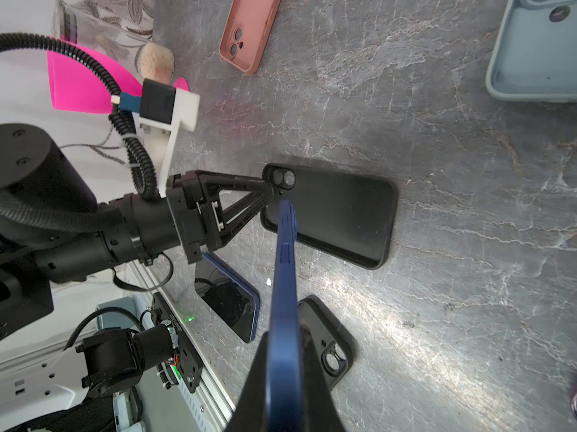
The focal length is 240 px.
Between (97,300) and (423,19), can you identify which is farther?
(97,300)

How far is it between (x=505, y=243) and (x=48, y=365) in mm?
537

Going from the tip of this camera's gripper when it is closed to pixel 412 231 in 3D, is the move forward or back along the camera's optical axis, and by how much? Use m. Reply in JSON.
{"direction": "forward", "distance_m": 0.098}

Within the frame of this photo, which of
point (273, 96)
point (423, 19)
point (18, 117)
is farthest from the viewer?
point (18, 117)

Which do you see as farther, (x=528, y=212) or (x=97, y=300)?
(x=97, y=300)

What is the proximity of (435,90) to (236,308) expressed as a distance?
1.046 feet

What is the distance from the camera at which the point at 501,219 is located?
0.159m

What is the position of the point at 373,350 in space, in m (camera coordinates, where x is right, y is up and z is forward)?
(0.076, -0.113, 0.224)

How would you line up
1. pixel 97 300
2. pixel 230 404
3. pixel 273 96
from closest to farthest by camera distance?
pixel 273 96, pixel 230 404, pixel 97 300

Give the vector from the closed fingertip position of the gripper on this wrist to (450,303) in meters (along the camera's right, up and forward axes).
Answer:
(0.120, -0.012, 0.085)

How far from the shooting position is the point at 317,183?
246mm

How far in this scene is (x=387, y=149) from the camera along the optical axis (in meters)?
0.201

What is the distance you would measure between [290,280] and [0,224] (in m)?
0.196

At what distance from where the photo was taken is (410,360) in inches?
7.98

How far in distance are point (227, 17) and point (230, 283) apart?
34.4 centimetres

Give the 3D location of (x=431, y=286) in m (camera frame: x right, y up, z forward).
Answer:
(0.108, -0.050, 0.189)

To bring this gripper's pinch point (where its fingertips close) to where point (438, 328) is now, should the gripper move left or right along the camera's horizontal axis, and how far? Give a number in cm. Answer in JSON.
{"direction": "right", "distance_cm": 11.4}

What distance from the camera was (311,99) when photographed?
0.245 m

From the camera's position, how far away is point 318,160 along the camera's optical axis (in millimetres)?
246

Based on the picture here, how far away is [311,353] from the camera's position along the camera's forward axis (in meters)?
0.082

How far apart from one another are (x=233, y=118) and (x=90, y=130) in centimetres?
40.3

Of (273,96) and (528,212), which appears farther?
(273,96)

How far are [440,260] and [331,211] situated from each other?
0.317 ft

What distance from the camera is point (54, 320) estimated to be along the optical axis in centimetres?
62.2

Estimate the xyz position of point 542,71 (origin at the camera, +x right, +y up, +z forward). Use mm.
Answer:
(146, 78, 140)

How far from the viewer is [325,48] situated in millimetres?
230

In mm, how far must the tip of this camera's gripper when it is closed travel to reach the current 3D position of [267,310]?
229
